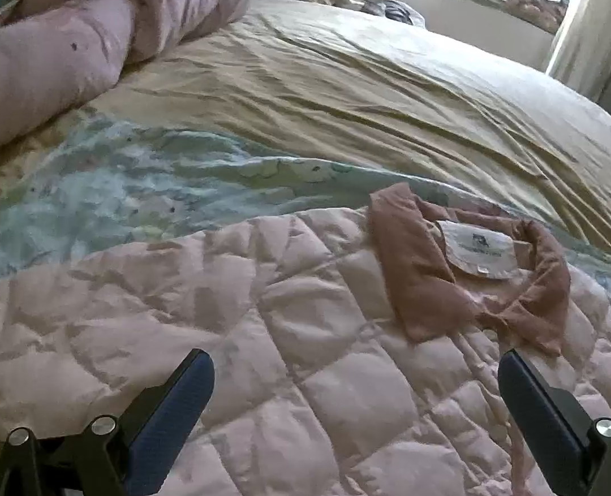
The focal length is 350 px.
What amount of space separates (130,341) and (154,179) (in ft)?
0.81

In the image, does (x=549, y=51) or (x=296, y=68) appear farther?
(x=549, y=51)

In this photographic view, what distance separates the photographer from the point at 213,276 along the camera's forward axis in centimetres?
27.5

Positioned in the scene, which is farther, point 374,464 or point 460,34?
point 460,34

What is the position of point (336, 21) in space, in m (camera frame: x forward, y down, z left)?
(1.058, -0.811, -0.083)

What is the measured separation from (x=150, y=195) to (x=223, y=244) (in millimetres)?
155

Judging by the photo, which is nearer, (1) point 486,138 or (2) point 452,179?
(2) point 452,179

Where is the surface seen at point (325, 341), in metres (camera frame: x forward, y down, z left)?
(0.255, 0.070, -0.014)

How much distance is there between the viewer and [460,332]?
0.27 meters

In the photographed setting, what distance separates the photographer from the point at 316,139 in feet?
1.59

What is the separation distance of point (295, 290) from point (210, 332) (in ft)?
0.25

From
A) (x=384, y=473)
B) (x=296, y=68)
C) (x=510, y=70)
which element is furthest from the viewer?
(x=510, y=70)

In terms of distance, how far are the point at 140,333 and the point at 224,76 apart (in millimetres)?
561

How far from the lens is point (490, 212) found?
40.0cm

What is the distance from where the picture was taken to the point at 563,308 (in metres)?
0.28

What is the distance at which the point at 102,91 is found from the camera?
567 millimetres

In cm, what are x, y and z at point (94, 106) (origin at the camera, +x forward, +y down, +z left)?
(52.9, -26.2, 40.3)

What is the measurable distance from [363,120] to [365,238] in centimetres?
29.9

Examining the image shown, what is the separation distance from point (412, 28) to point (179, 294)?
4.550ft

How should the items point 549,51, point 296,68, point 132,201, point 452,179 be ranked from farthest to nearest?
1. point 549,51
2. point 296,68
3. point 452,179
4. point 132,201

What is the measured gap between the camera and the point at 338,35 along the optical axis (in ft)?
3.02

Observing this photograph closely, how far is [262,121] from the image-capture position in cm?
50.3

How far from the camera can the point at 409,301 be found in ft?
0.91
